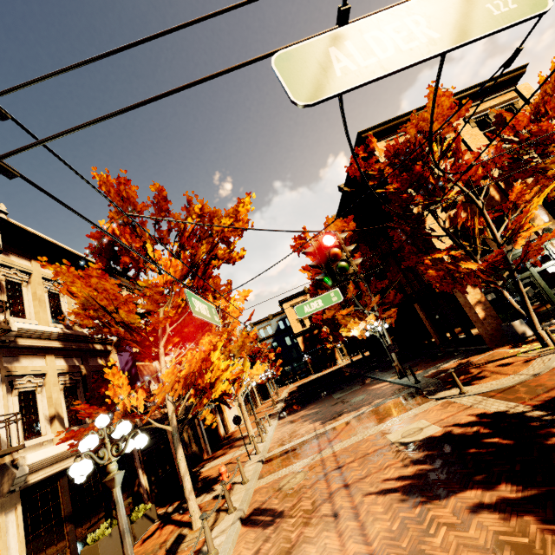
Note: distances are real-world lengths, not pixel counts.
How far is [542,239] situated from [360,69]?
1111cm

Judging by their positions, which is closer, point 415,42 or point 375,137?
point 415,42

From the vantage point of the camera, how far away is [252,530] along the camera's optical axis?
6996 mm

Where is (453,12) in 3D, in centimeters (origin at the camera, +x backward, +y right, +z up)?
(-174, 110, 166)

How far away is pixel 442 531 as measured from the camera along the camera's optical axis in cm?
445

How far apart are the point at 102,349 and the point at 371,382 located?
53.9ft

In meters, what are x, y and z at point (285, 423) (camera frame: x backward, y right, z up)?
(-18.38, 0.55, -9.68)

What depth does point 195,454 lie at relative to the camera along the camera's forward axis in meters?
17.2

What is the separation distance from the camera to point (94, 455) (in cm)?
484

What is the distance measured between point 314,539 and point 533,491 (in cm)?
402

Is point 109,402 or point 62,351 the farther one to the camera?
point 62,351

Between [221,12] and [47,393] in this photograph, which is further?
[47,393]

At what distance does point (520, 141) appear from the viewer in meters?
13.8

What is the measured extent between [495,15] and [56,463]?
12.2m

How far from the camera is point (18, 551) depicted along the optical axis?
6484 mm

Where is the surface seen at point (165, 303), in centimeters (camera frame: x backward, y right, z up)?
(-822, -333, -76)

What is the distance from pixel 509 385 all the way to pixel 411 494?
18.4ft

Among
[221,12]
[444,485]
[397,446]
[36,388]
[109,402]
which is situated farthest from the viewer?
[36,388]

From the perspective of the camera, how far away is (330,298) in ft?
32.4

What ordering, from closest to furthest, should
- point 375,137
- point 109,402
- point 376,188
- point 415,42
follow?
point 415,42 → point 109,402 → point 375,137 → point 376,188

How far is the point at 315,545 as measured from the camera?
5.45 m

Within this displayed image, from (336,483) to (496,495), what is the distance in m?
3.96

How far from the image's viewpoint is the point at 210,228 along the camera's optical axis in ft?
35.6
